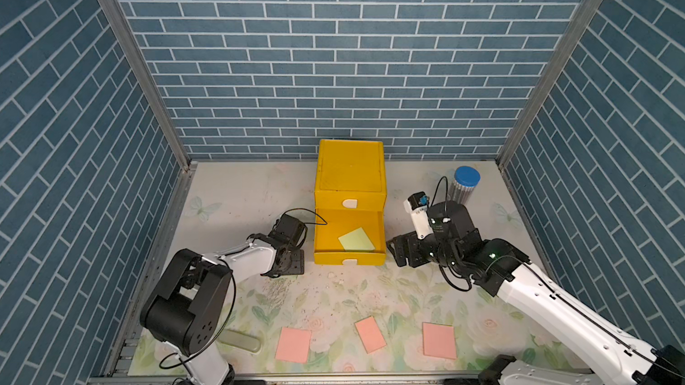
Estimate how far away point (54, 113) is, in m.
0.680
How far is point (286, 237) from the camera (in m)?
0.768
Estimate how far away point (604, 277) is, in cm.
81.7
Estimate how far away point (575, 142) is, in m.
0.917
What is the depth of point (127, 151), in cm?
92.3
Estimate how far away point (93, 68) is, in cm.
79.6
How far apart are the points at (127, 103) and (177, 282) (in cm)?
67.2
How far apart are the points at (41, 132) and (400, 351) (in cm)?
91.2
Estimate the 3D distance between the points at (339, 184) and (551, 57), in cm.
71.7
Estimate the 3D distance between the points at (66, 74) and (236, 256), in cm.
55.5
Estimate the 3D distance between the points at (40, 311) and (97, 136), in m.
0.399
